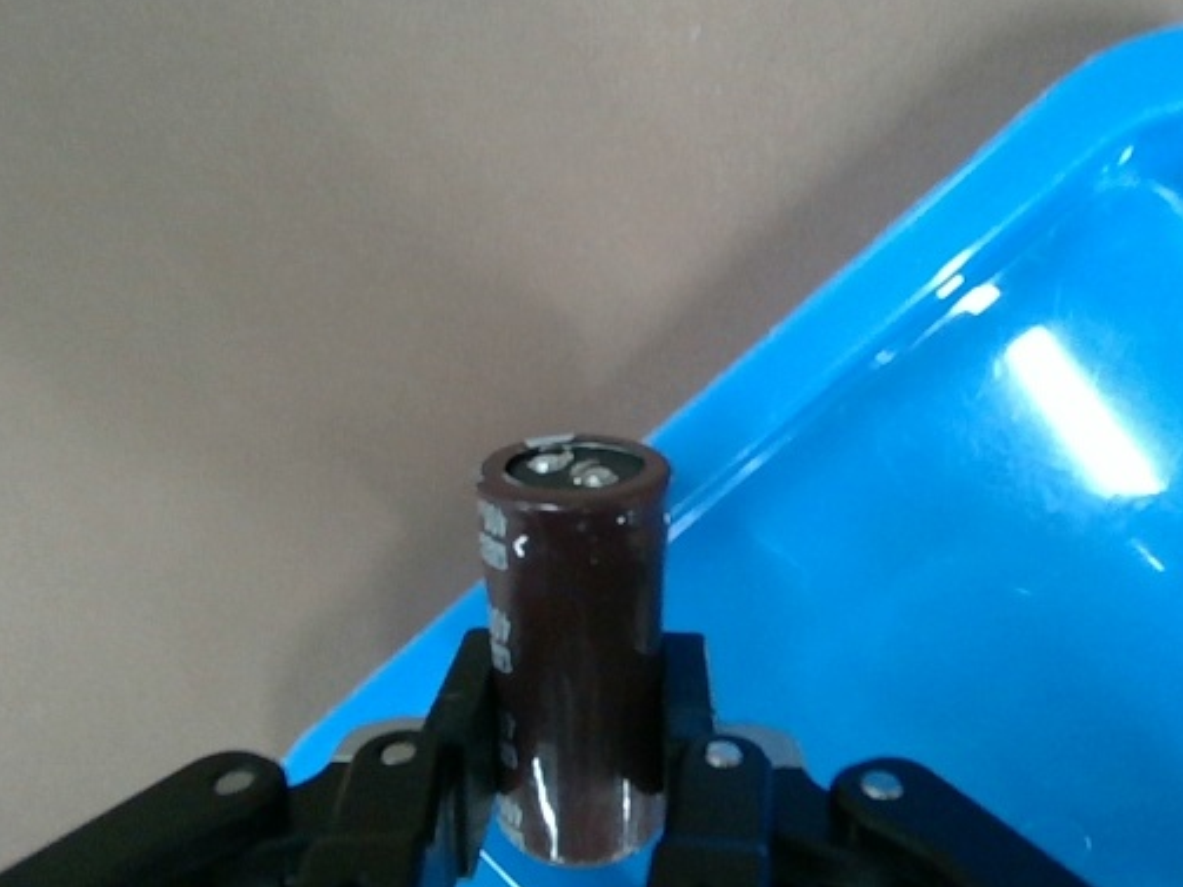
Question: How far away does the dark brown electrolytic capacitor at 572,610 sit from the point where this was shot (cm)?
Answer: 13.1cm

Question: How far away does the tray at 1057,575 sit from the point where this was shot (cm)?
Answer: 19.5cm

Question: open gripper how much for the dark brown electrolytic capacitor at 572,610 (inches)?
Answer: 1.0in

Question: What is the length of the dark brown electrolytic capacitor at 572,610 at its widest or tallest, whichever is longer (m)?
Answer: 0.067m

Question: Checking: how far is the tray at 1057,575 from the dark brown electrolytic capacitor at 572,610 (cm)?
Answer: 11.9cm

